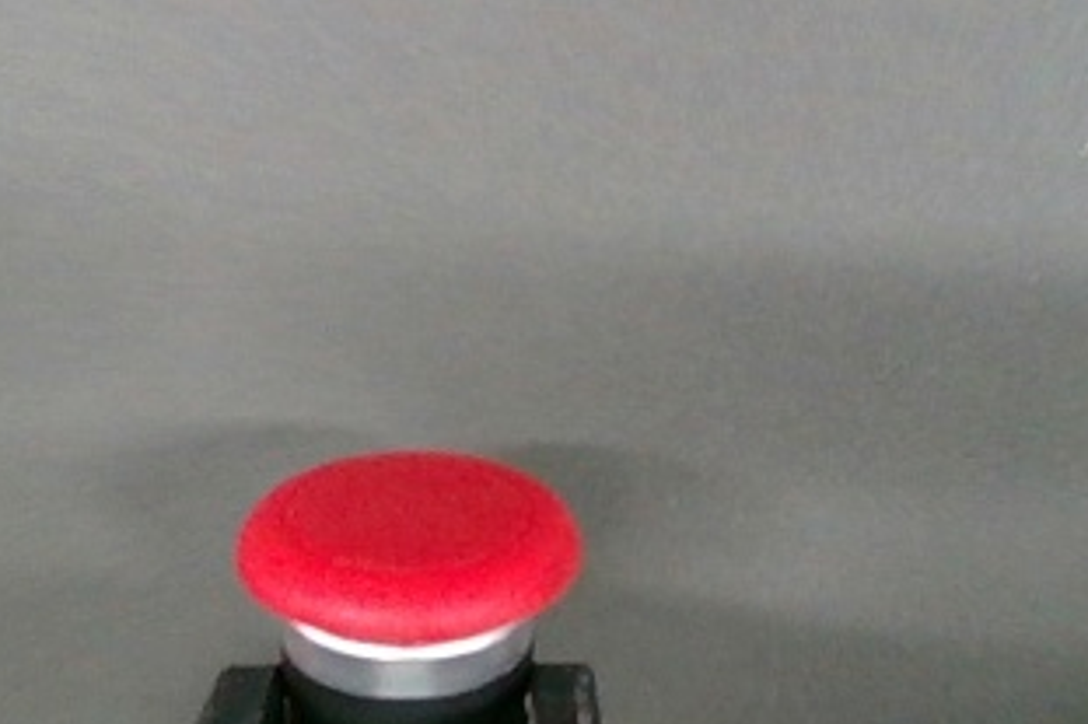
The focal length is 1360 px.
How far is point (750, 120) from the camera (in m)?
0.192
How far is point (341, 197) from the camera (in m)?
0.195
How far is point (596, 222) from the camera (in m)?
0.195
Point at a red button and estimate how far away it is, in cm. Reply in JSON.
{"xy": [400, 547], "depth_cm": 14.3}
